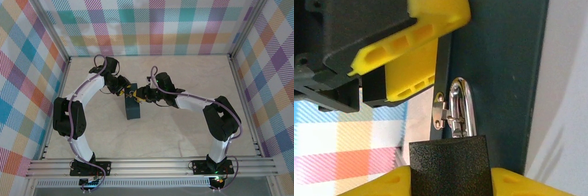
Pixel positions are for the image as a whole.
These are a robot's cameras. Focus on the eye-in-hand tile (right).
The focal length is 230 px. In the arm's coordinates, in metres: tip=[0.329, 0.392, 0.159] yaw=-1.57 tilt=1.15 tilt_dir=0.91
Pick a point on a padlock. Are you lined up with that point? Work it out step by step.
Padlock: at (449, 177)
Going straight down, the gripper lands at: (452, 180)
Offset right in the image ≈ 0.007 m
Offset up in the image ≈ 0.003 m
Image right, in the arm's axes = (cos(yaw), sin(yaw)) = (cos(-1.57), sin(-1.57)) = (0.001, -1.000)
Image up, in the arm's axes = (-sin(yaw), cos(yaw)) = (1.000, 0.001)
Move = offset right · image right + offset up · image up = 0.007 · (0.001, -1.000) + 0.003 · (1.000, 0.001) = (0.003, -0.007) m
Goal = tip + move = (0.329, 0.392) + (0.003, -0.007) = (0.332, 0.385) m
Length of the move = √(0.003² + (-0.007)²) = 0.008 m
Lined up (within 0.02 m)? 0.008 < 0.02, so yes
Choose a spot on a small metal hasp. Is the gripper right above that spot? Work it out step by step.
Small metal hasp: at (439, 111)
Going straight down, the gripper lands at: (452, 180)
Offset right in the image ≈ -0.026 m
Offset up in the image ≈ 0.030 m
Image right, in the arm's axes = (cos(yaw), sin(yaw)) = (cos(-1.57), sin(-1.57)) = (0.001, -1.000)
Image up, in the arm's axes = (-sin(yaw), cos(yaw)) = (1.000, 0.001)
Move = offset right · image right + offset up · image up = -0.026 · (0.001, -1.000) + 0.030 · (1.000, 0.001) = (0.030, 0.026) m
Goal = tip + move = (0.329, 0.392) + (0.030, 0.026) = (0.359, 0.418) m
Length of the move = √(0.030² + 0.026²) = 0.040 m
Lined up (within 0.02 m)? 0.040 ≥ 0.02, so no
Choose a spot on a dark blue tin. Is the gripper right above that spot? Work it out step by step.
Dark blue tin: at (504, 59)
Going straight down, the gripper lands at: (452, 180)
Offset right in the image ≈ 0.013 m
Offset up in the image ≈ 0.050 m
Image right, in the arm's axes = (cos(yaw), sin(yaw)) = (cos(-1.57), sin(-1.57)) = (0.001, -1.000)
Image up, in the arm's axes = (-sin(yaw), cos(yaw)) = (1.000, 0.001)
Move = offset right · image right + offset up · image up = 0.013 · (0.001, -1.000) + 0.050 · (1.000, 0.001) = (0.050, -0.013) m
Goal = tip + move = (0.329, 0.392) + (0.050, -0.013) = (0.379, 0.379) m
Length of the move = √(0.050² + (-0.013)²) = 0.052 m
Lined up (within 0.02 m)? 0.052 ≥ 0.02, so no
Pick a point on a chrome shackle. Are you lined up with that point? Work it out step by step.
Chrome shackle: at (466, 106)
Going straight down, the gripper lands at: (452, 180)
Offset right in the image ≈ -0.006 m, after correcting for the viewing angle (in raw pixels, the point is right of the landing spot)
Offset up in the image ≈ 0.031 m
Image right, in the arm's axes = (cos(yaw), sin(yaw)) = (cos(-1.57), sin(-1.57)) = (0.001, -1.000)
Image up, in the arm's axes = (-sin(yaw), cos(yaw)) = (1.000, 0.001)
Move = offset right · image right + offset up · image up = -0.006 · (0.001, -1.000) + 0.031 · (1.000, 0.001) = (0.031, 0.006) m
Goal = tip + move = (0.329, 0.392) + (0.031, 0.006) = (0.360, 0.398) m
Length of the move = √(0.031² + 0.006²) = 0.032 m
Lined up (within 0.02 m)? 0.032 ≥ 0.02, so no
